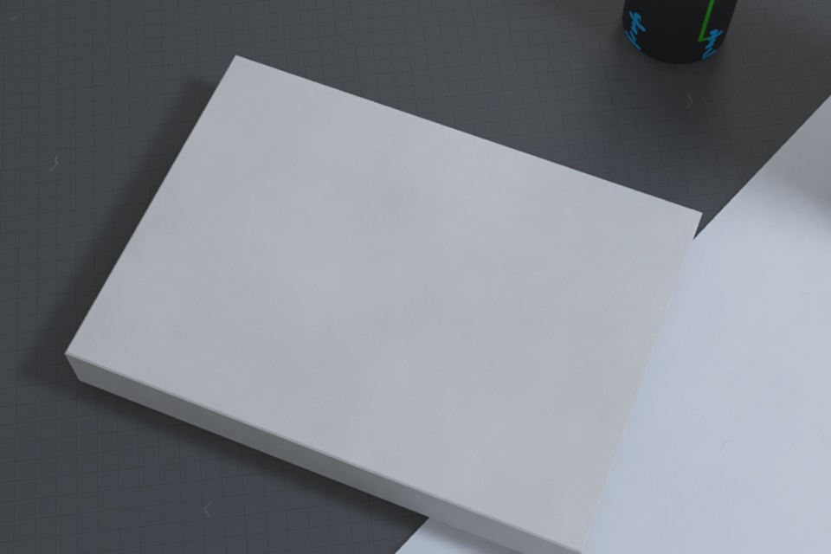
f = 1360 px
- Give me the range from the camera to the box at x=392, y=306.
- roughly 57.9 cm
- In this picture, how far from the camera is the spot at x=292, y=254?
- roughly 59.1 cm
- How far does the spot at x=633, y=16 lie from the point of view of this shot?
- roughly 66.5 cm
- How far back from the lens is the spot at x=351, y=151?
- roughly 61.6 cm
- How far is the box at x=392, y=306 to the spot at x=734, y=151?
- roughly 19.4 cm
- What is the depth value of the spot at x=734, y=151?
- roughly 65.4 cm
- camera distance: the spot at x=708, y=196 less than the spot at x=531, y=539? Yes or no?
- no
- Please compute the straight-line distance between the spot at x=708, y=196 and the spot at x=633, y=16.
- roughly 9.7 cm
